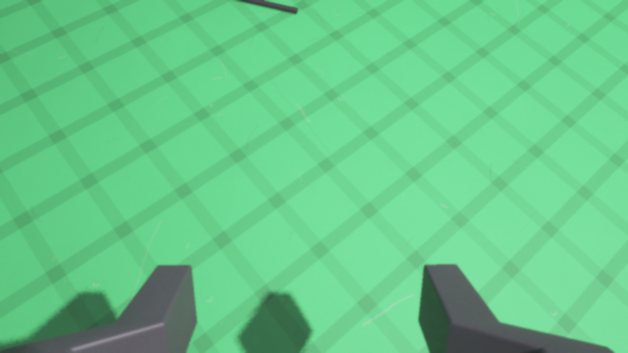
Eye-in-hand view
Q1. Approach-axis distance from fingertips to the spot at pixel 551,170, please. Report lengths in cm.
A1. approx. 10.8 centimetres

Q2. Give the along-axis distance from the fingertip plane to the spot at pixel 259,230. Report lengths in cm.
A2. approx. 7.5 centimetres

Q3. You're trying to reach the spot at pixel 551,170. Move left or right?
A3. right

Q4. How much space is there between your fingertips and the spot at pixel 28,283? Report lengths in cm.
A4. approx. 12.9 centimetres

Q5. am i left of the spot at pixel 259,230
Yes or no?
A5. no

